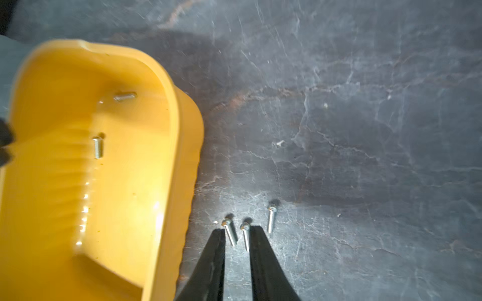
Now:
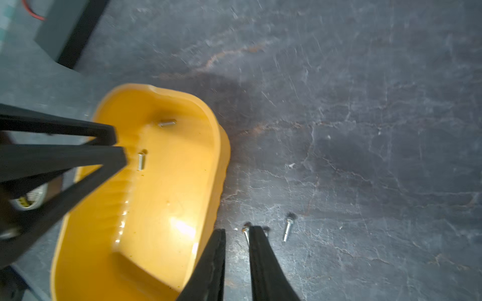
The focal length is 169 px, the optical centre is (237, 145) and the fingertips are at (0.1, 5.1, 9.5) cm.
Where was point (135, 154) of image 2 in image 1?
[89, 139]
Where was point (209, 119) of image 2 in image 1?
[163, 84]
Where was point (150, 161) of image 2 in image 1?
[109, 147]
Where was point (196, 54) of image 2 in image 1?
[156, 5]
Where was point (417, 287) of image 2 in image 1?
[426, 279]
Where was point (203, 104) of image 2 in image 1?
[154, 61]
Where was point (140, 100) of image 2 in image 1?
[79, 67]
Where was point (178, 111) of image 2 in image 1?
[135, 81]
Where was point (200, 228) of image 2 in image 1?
[162, 221]
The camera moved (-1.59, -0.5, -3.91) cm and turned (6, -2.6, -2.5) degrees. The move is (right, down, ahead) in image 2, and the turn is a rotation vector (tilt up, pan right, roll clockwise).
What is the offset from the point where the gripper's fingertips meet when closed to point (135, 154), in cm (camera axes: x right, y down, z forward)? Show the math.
In image 1: (89, 139)
Lens distortion: small
Without the rotation = (89, 139) rotated by (-6, 2.6, 2.5) degrees = (102, 151)
Disparity in x = 102 − 135 = -33 px
Pixels from centre = 102 − 237 = -135 px
Depth = (focal length × move right − pixels from centre × move ahead) ÷ disparity = (169 × (-1.59) − (-135) × (-3.91)) ÷ (-33) = (-268.71 − 527.85) ÷ (-33) = -796.56 ÷ (-33) = 24.1 cm
Right of the camera = (x − centre x) × depth ÷ focal length = (135 − 237) × 24.1 ÷ 169 = -14.5 cm
Down from the camera = (y − centre y) × depth ÷ focal length = (154 − 145) × 24.1 ÷ 169 = 1.3 cm
Offset = (right, down, depth) − fingertips = (-14.5, 1.3, 24.1) − (0.1, 5.1, 9.5) = (-14.6, -3.8, 14.6) cm
Between the fingers? no
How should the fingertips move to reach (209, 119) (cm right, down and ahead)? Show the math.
In image 1: (163, 84)
Lens distortion: small
Without the rotation = (163, 84) rotated by (-6, 2.6, 2.5) degrees = (176, 101)
Disparity in x = 176 − 209 = -33 px
Pixels from centre = 176 − 237 = -61 px
Depth = (focal length × move right − pixels from centre × move ahead) ÷ disparity = (169 × (-1.59) − (-61) × (-3.91)) ÷ (-33) = (-268.71 − 238.51) ÷ (-33) = -507.22 ÷ (-33) = 15.4 cm
Right of the camera ≈ -2.5 cm
Down from the camera ≈ -2.2 cm
Offset = (right, down, depth) − fingertips = (-2.5, -2.2, 15.4) − (0.1, 5.1, 9.5) = (-2.6, -7.3, 5.9) cm
Between the fingers? no
